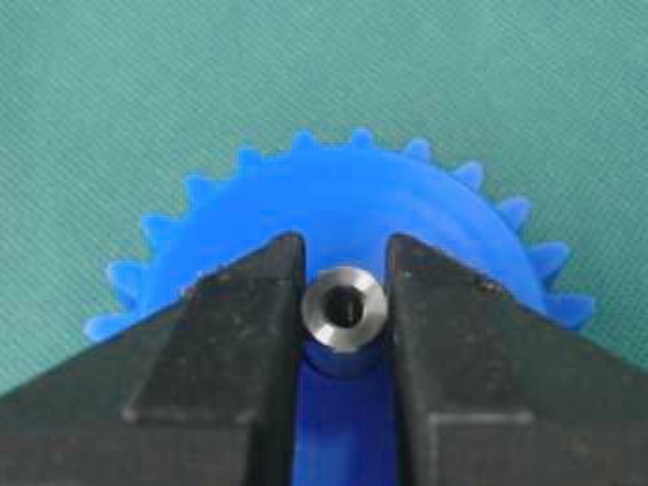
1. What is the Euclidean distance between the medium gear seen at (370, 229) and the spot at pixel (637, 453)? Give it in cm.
around 9 cm
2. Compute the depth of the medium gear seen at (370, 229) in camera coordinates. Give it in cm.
around 18 cm
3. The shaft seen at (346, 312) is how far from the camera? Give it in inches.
around 6 in
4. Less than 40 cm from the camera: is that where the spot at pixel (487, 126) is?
yes
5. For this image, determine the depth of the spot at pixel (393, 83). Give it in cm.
around 24 cm
